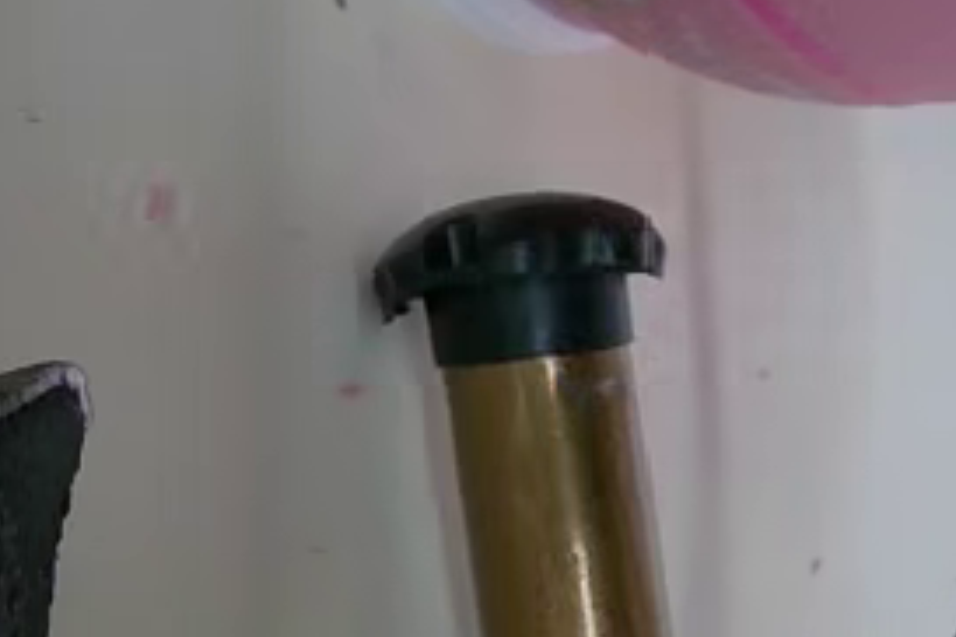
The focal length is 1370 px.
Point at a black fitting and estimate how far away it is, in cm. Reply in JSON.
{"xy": [513, 274], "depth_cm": 20.9}
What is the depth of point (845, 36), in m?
0.21
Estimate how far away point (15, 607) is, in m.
0.09
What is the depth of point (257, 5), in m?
0.22
